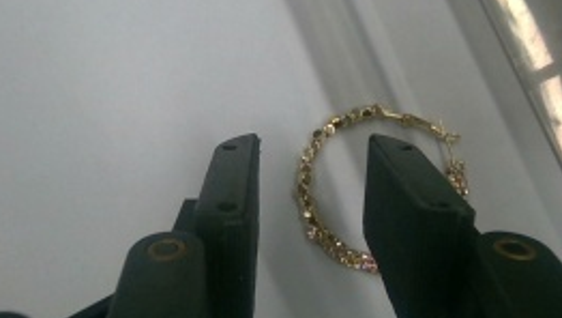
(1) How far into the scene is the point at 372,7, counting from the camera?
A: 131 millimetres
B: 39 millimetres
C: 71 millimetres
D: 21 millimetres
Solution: A
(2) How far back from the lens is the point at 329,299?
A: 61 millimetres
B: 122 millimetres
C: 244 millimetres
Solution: B
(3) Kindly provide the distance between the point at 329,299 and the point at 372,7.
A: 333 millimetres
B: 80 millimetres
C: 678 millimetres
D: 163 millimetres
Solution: B
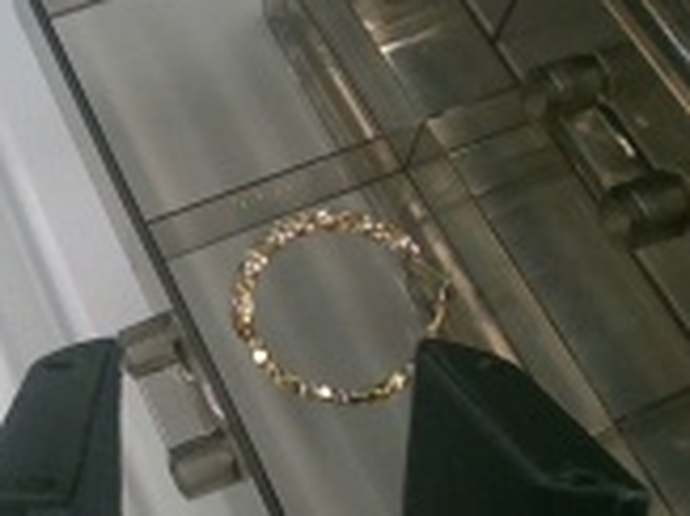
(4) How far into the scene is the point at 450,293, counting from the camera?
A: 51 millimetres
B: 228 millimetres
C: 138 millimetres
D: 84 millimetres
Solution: B
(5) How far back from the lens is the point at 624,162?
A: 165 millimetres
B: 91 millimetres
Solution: A
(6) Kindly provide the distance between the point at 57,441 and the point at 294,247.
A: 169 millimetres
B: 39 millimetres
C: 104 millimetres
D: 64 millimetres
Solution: A
